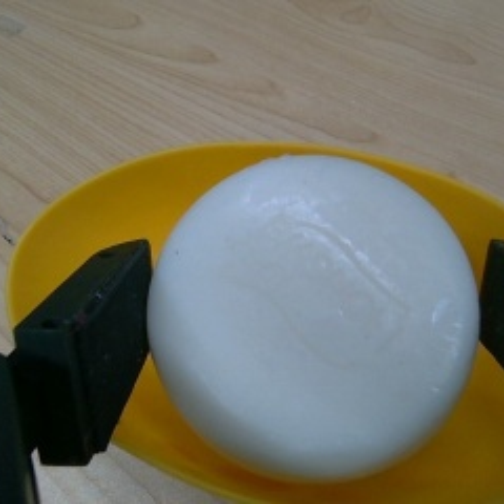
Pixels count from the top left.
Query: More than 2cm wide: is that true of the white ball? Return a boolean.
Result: true
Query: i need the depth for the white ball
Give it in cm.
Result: around 7.1cm
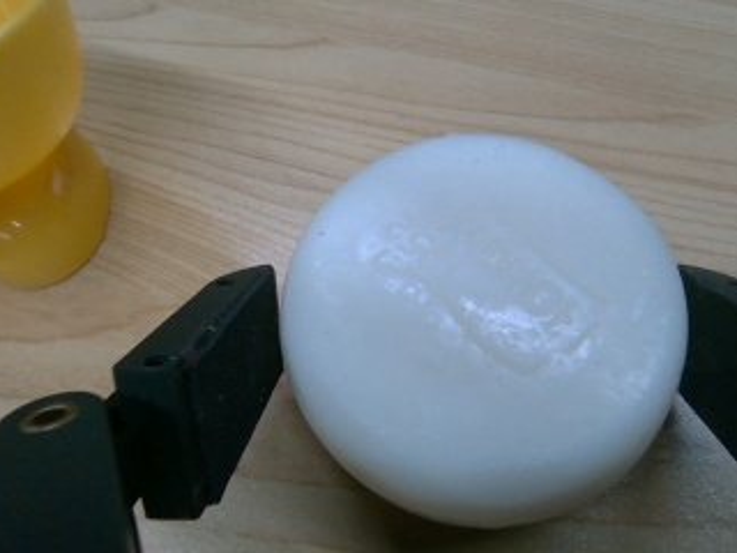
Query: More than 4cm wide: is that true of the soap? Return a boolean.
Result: true
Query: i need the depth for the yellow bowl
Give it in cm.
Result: around 11.1cm
